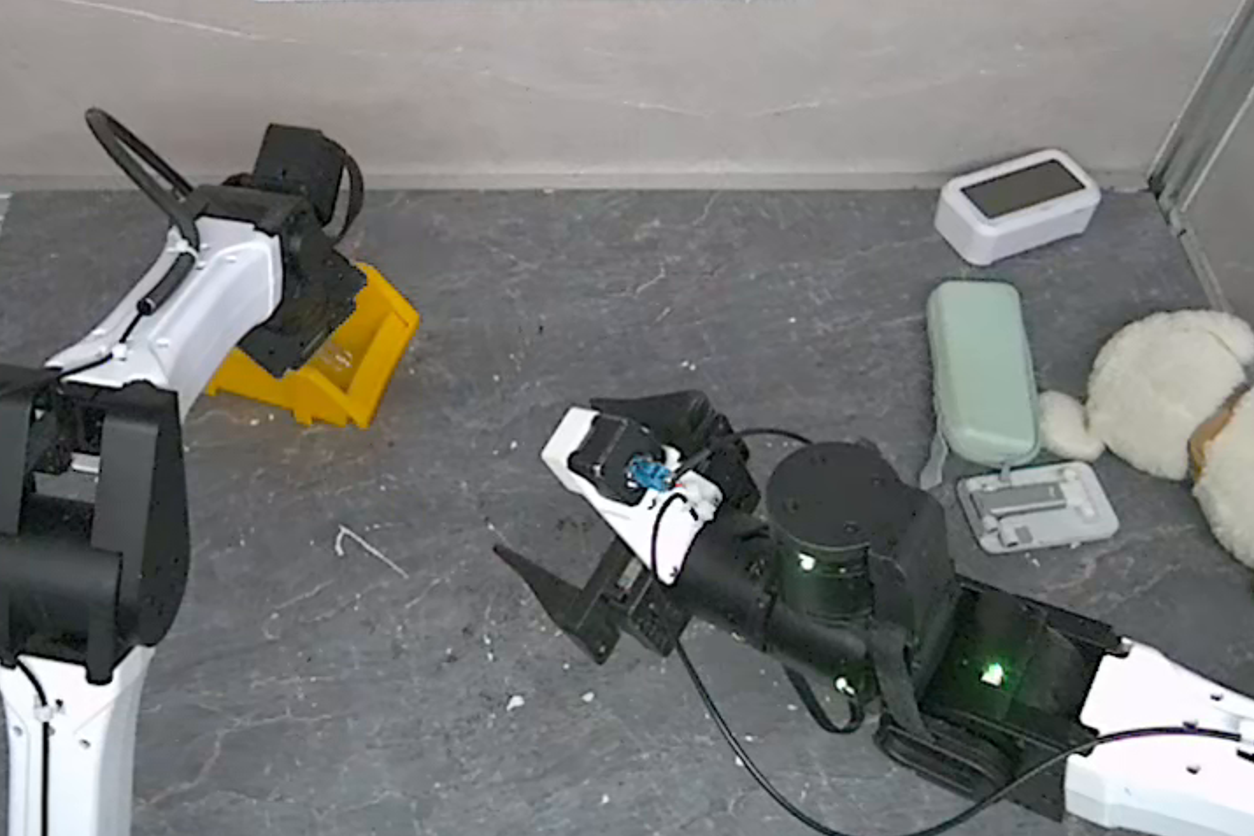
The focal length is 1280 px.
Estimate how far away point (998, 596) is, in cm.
56.8
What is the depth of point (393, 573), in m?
0.973
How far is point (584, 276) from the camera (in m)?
1.171
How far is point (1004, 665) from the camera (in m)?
0.539
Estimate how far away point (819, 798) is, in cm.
86.6
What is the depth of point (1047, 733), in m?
0.511
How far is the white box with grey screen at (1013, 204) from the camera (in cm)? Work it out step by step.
Edge pixels: (935, 230), (1091, 178)
True size: about 15.6 cm
Size in pixels = sqrt((1091 - 935)^2 + (230 - 178)^2) = 164 px
Depth = focal length * true size / size in pixels = 1280 * 15.6 / 164 = 121.8 cm
